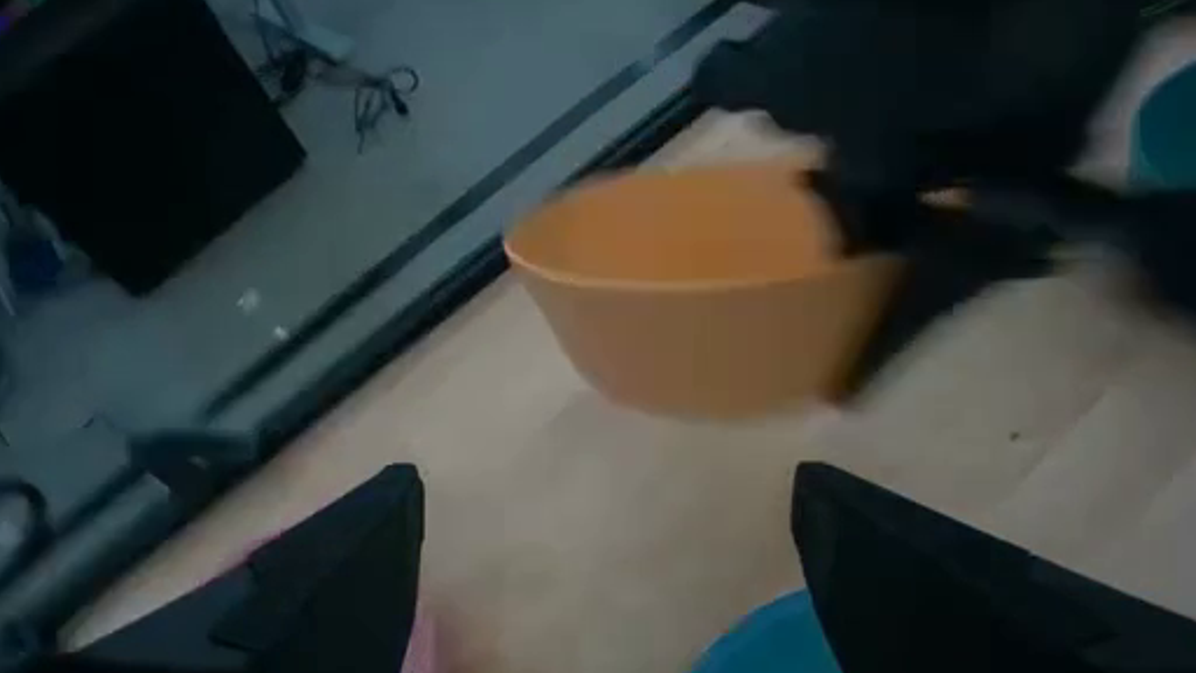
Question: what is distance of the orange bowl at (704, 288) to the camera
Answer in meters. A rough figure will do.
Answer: 0.24 meters

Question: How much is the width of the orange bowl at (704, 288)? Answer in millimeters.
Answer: 118 millimeters

